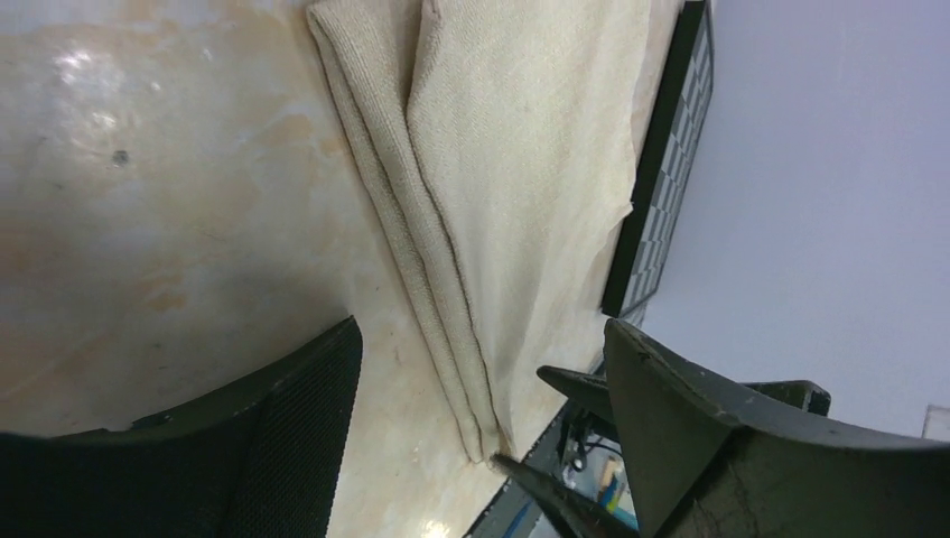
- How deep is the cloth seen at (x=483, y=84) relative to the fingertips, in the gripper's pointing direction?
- Approximately 3 inches
